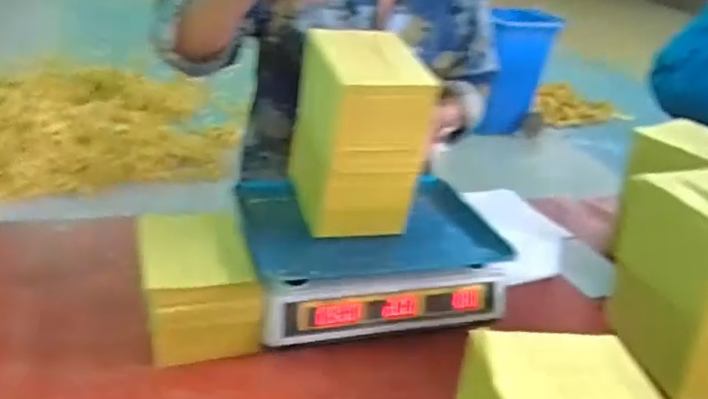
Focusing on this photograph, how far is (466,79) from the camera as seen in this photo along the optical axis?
46.43 inches

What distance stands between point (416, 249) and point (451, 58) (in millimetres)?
433

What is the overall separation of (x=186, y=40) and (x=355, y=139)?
344 mm

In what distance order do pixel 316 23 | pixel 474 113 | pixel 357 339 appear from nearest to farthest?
pixel 357 339, pixel 316 23, pixel 474 113

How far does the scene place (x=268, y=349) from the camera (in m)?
0.722

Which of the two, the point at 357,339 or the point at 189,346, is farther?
the point at 357,339

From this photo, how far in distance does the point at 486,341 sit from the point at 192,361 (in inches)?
13.67

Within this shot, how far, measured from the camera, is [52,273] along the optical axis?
0.816m

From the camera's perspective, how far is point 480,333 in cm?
48.1

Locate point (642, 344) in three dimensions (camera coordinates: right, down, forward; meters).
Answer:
(0.346, 0.174, 0.766)

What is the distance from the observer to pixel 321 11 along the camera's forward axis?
1.038 meters

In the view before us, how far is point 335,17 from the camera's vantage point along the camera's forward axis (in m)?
1.048

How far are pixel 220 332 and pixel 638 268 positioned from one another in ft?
1.639

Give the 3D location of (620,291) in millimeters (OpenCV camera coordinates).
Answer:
(337, 117, 808)

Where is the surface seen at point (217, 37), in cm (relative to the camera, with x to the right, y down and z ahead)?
(-19.7, -23.5, 92.6)

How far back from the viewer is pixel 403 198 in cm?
79.6

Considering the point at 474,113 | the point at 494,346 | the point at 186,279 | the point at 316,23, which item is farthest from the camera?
the point at 474,113

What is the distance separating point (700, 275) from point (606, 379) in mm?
318

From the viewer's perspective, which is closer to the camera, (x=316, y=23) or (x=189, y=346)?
(x=189, y=346)

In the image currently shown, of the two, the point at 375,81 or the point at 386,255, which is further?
the point at 386,255

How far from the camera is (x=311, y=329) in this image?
72.7cm

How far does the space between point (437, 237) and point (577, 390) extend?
43.7 cm

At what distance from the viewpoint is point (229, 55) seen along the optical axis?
99.6 cm
